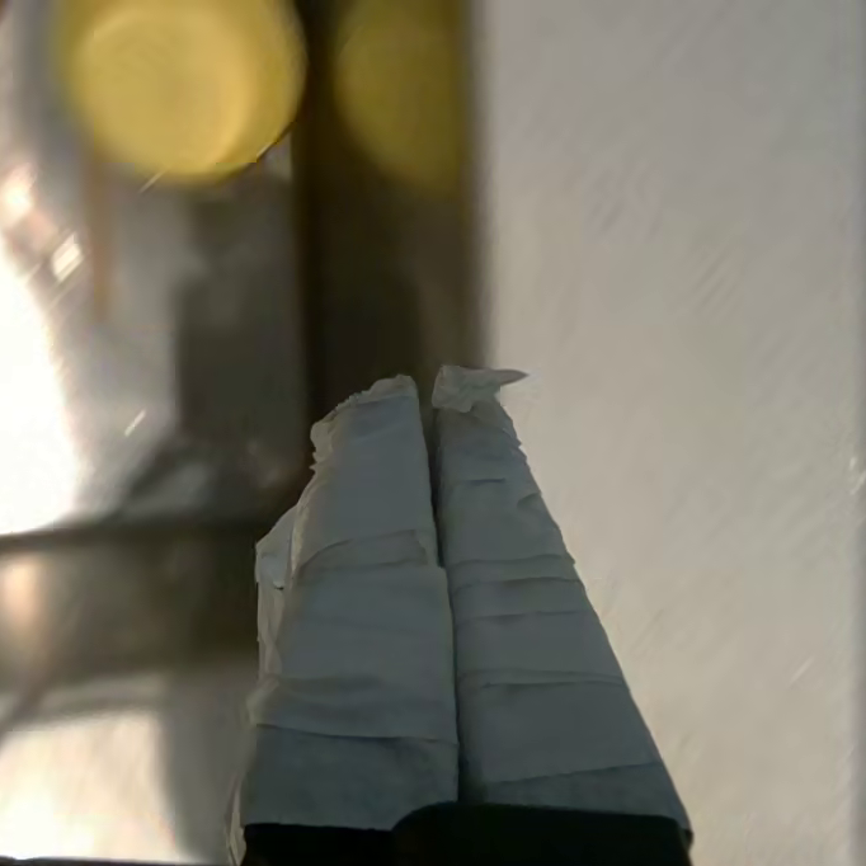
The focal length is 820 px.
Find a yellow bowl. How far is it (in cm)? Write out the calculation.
Pixel: (177, 67)
Opposite edges: (61, 90), (301, 90)
Size in the image = 301 - 61 = 240 px
True size ≈ 12.8 cm
Distance = focal length · true size / size in the image = 820 · 12.8 / 240 = 43.7 cm
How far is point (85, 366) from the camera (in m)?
0.45
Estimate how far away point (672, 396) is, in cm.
30.4
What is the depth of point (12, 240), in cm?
43.4
